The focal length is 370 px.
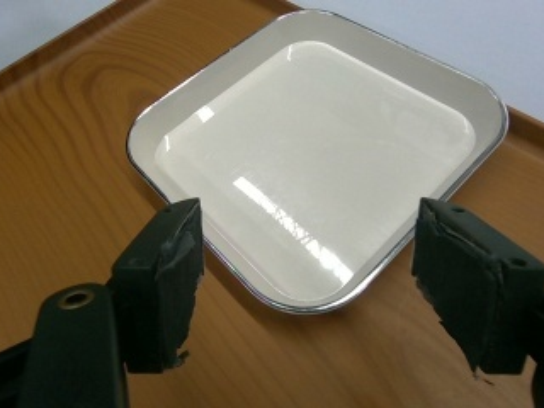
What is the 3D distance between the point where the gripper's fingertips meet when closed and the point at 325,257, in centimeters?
6.0

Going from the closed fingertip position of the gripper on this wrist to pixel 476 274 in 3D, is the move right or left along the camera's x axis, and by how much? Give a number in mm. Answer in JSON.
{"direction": "right", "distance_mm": 30}

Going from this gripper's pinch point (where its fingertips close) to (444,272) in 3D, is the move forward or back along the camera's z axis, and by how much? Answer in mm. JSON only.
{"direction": "back", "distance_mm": 29}

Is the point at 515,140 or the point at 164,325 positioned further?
the point at 515,140

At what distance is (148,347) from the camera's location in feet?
0.23

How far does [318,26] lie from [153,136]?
12.5cm

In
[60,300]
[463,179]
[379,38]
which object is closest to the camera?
[60,300]

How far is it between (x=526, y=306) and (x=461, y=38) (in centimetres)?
21.3

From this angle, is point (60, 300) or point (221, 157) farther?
point (221, 157)

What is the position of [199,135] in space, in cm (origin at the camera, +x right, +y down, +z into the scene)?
(-4.2, -4.0, 21.8)

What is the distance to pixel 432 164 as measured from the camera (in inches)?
7.17

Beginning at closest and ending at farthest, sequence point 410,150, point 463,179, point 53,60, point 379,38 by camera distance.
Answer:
1. point 463,179
2. point 410,150
3. point 379,38
4. point 53,60

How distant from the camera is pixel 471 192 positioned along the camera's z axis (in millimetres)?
171

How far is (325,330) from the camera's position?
0.15 meters

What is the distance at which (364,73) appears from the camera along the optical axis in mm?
220

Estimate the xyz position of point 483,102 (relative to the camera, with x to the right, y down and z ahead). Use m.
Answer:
(0.106, -0.051, 0.182)

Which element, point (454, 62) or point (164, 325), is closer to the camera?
point (164, 325)

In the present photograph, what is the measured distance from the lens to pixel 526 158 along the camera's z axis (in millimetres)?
174

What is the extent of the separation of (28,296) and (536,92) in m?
0.29

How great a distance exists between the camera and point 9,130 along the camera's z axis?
251 mm

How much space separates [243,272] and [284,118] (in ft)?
0.31

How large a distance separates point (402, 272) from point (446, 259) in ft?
0.26

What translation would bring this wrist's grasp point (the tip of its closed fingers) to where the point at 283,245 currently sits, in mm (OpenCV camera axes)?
(-5, 13, 62)

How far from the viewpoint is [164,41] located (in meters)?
0.27

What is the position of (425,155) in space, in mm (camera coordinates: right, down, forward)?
(78, -25, 185)

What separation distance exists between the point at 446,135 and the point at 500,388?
11.8 centimetres

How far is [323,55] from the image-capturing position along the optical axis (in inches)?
9.22
